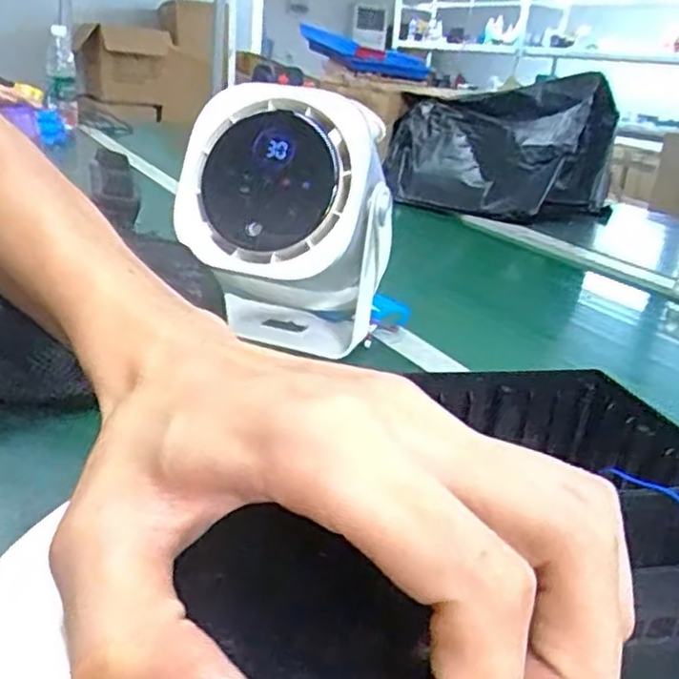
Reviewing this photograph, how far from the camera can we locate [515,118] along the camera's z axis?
1.272 meters

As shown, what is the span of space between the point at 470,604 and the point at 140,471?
0.077 meters

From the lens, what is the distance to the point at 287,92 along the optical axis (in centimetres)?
53.4

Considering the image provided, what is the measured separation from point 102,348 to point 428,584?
12.0cm

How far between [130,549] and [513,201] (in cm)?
116.8

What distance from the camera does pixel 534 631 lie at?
0.454 ft

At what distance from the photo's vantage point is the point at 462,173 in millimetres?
1257

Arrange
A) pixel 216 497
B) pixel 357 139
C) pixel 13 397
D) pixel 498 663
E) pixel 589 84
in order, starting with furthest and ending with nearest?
pixel 589 84 → pixel 357 139 → pixel 13 397 → pixel 216 497 → pixel 498 663

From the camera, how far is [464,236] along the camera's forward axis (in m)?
1.173

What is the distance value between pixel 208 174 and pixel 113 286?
35.3 cm

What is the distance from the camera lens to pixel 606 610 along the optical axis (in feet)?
0.435

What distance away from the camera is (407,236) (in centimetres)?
125.9

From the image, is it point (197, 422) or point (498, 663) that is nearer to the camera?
point (498, 663)

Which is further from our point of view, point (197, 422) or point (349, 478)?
point (197, 422)

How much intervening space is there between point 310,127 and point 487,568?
45.9 cm

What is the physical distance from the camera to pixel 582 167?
1327 mm

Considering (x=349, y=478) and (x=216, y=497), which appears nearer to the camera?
(x=349, y=478)

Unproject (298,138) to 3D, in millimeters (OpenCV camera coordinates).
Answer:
(-31, -152, 543)

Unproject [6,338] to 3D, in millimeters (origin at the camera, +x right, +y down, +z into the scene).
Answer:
(-209, -1, 448)

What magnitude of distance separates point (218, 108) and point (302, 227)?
0.394 feet

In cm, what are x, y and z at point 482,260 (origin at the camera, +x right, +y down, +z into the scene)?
(22.7, -12.6, 114.2)

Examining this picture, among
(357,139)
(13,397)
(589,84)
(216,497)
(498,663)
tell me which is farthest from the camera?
(589,84)

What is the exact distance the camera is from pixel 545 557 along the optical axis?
136 millimetres
